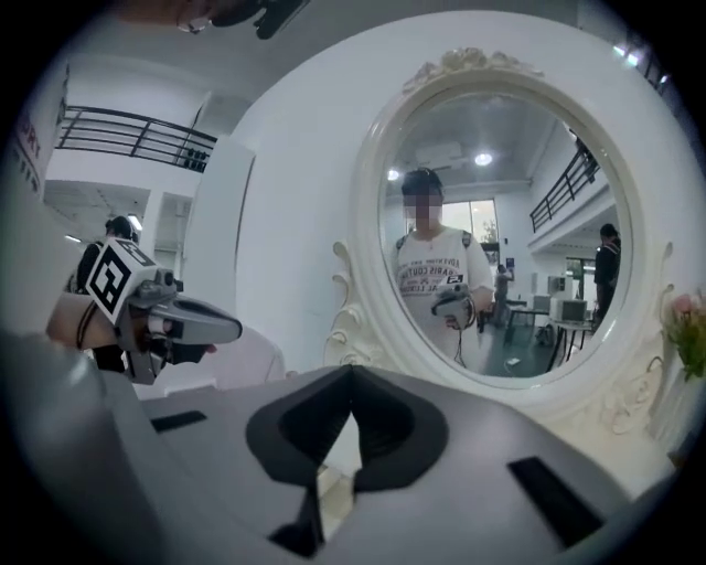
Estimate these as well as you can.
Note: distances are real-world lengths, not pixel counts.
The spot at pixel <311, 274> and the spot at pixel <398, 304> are 26.1 cm apart.
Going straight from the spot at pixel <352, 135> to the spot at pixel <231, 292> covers 89.6 cm.
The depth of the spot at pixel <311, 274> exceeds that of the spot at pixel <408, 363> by 20.4 cm.
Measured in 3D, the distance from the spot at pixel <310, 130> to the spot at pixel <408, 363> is 75.7 cm.
